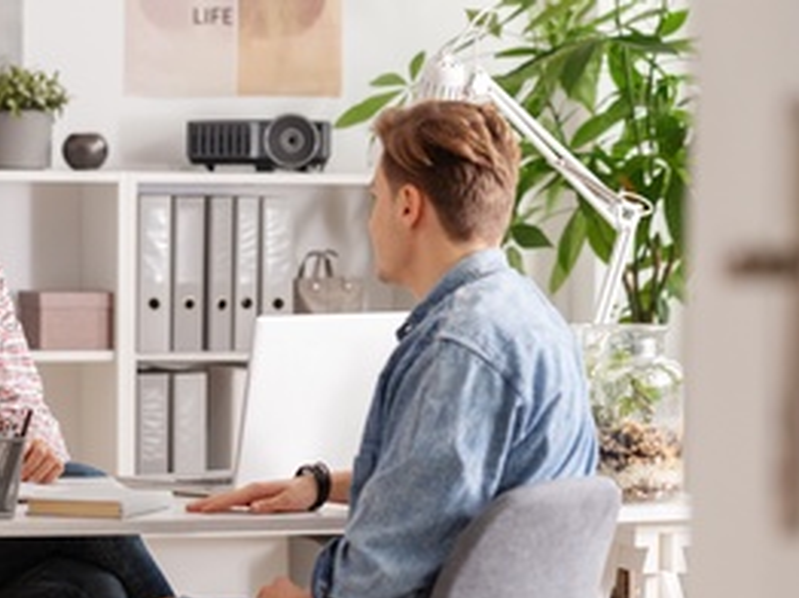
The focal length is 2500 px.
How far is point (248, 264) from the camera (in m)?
5.34
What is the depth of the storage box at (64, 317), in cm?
525.0
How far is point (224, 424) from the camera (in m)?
5.41
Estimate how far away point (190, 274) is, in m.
5.30
